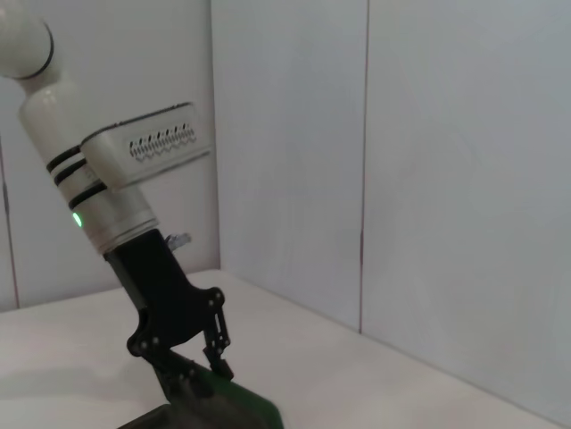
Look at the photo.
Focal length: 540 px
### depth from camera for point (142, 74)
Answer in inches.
Around 38 inches.

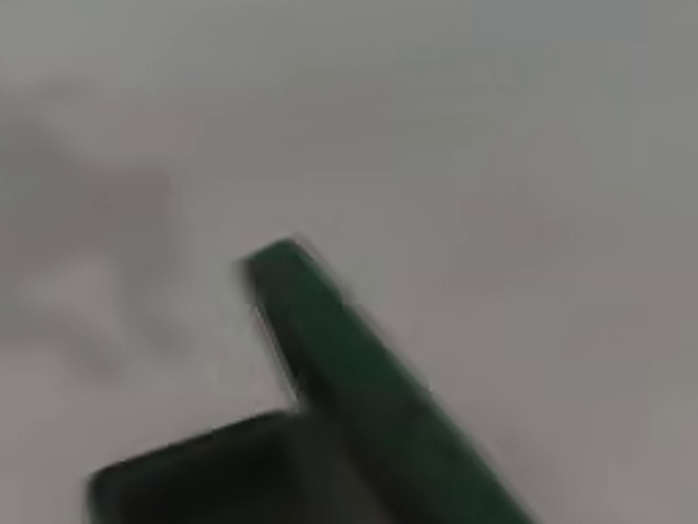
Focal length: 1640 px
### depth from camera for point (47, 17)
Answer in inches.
Around 25 inches.

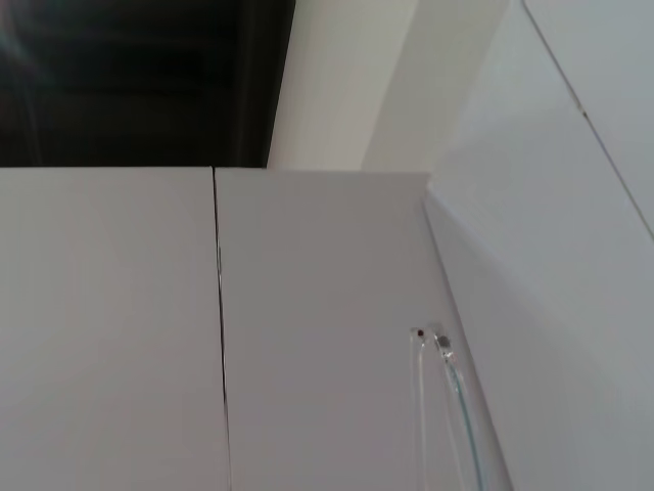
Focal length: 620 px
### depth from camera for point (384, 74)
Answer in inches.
Around 55 inches.

